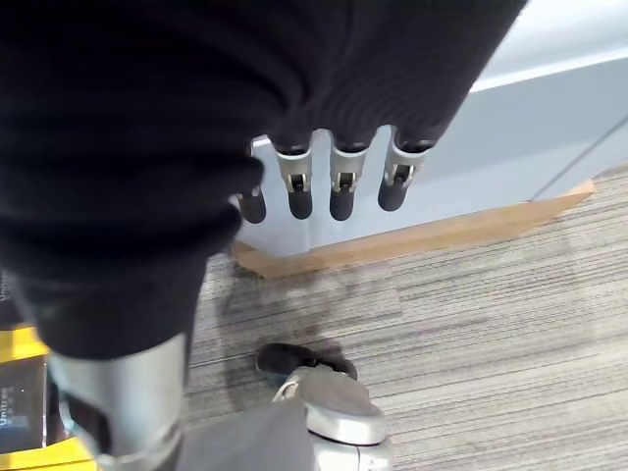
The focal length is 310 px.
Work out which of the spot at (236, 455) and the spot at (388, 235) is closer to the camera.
The spot at (236, 455) is closer to the camera.
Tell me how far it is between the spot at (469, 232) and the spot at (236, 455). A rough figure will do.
They're about 509 millimetres apart.
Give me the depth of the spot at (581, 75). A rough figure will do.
Maybe 187 millimetres.
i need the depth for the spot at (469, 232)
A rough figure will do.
536 millimetres from the camera.
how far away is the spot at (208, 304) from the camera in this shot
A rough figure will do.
Close to 630 millimetres.
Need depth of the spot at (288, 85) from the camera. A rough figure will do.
Estimated at 66 millimetres.
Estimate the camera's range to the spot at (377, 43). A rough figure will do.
Roughly 64 millimetres.
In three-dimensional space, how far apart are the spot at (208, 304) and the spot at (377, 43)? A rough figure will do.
I'd say 618 millimetres.
